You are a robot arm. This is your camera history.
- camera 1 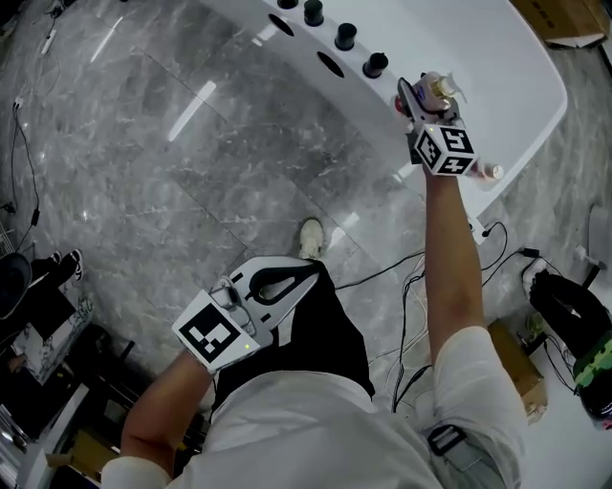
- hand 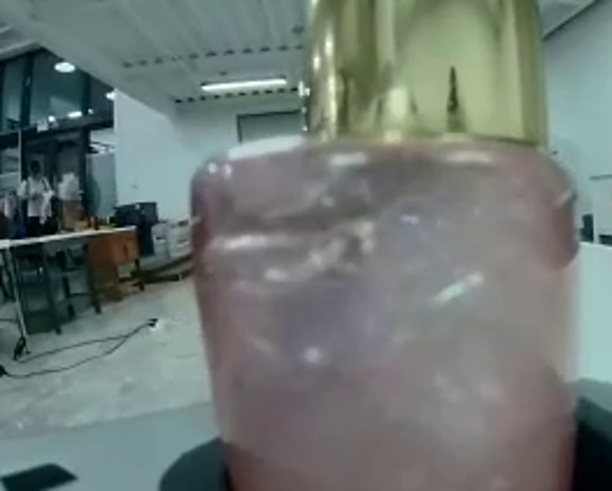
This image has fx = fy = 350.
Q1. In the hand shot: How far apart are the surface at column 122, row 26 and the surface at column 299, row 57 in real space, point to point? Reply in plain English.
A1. The estimated distance from the surface at column 299, row 57 to the surface at column 122, row 26 is 2.27 meters.

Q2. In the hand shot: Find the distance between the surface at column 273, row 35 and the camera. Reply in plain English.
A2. The distance between the camera and the surface at column 273, row 35 comes out to 4.06 meters.

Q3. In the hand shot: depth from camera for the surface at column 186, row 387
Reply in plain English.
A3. From where the picture was taken, the surface at column 186, row 387 is about 1.80 meters away.

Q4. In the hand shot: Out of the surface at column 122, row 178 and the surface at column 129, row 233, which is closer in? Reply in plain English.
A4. Of the two, the surface at column 122, row 178 and the surface at column 129, row 233, the one nearest the camera is the surface at column 129, row 233.

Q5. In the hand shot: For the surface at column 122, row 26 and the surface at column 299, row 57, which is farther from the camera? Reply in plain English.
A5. Between the surface at column 299, row 57 and the surface at column 122, row 26, the one that lies farther from the camera is the surface at column 299, row 57.

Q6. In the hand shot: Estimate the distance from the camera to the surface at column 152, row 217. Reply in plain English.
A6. Seen from the camera, the surface at column 152, row 217 lies at a depth of 6.36 meters.

